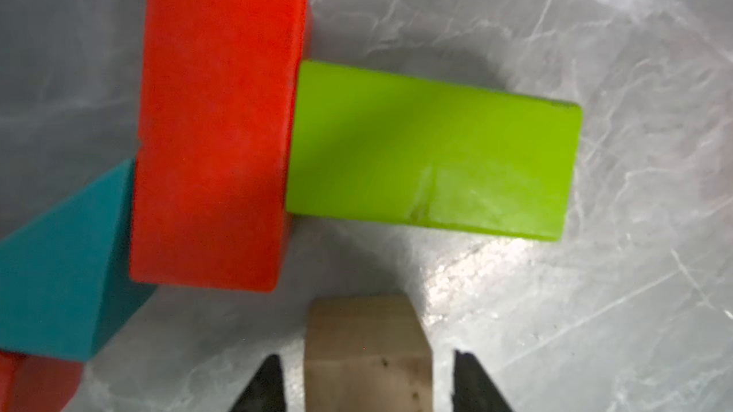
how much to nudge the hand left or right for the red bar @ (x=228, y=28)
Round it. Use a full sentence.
Centering the tool tip on the red bar @ (x=228, y=28) calls for a sideways translation of 3 centimeters to the left.

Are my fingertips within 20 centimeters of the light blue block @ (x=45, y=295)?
yes

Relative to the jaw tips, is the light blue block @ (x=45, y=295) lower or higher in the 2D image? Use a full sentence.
In the 2D image, the light blue block @ (x=45, y=295) appears higher than the jaw tips.

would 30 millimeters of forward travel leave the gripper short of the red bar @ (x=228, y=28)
no

